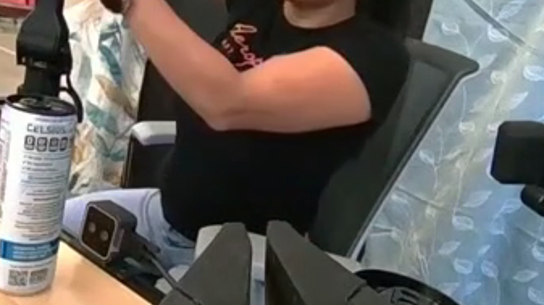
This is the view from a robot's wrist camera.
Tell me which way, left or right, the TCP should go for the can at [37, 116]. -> left
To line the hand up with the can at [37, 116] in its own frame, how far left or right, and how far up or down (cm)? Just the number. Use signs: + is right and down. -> [-13.8, 4.8]
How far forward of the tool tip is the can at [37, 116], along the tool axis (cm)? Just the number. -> 28.4
